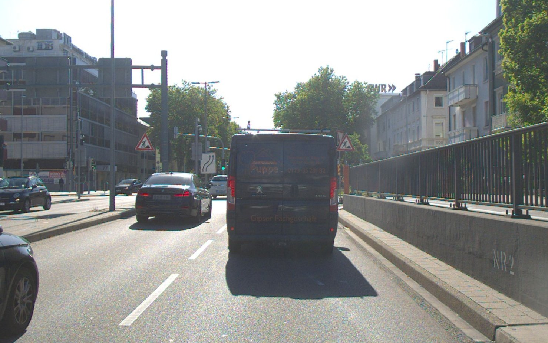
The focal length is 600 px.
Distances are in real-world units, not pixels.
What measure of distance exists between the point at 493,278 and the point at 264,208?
176 inches

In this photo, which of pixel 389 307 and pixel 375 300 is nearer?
pixel 389 307

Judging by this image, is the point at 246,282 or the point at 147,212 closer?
the point at 246,282

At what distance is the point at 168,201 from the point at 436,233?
891 centimetres

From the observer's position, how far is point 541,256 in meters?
5.73

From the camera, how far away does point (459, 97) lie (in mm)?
51957

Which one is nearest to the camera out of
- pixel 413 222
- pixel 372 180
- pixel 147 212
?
pixel 413 222

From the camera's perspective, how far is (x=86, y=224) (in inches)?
625

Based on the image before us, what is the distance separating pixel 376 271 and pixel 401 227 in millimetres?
3373

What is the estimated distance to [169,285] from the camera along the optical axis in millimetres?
8102

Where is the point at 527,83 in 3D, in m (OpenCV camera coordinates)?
(9.96, -3.30, 23.19)

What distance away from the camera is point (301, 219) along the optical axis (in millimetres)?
10461

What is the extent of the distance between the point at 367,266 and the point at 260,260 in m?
1.87

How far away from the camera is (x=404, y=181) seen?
13532mm

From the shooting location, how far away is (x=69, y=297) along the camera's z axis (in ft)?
23.9

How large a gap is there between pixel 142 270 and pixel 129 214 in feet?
37.7

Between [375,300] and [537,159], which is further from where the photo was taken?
[375,300]

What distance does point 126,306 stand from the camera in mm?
6648

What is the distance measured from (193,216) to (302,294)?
32.3ft

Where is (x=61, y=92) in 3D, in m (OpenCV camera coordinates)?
(-10.96, -3.91, 31.35)

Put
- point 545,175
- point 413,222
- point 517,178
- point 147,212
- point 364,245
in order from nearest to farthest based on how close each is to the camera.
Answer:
point 545,175 < point 517,178 < point 413,222 < point 364,245 < point 147,212

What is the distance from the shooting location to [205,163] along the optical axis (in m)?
48.8

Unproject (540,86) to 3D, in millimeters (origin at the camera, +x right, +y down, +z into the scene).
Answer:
(10678, -3260, 23626)
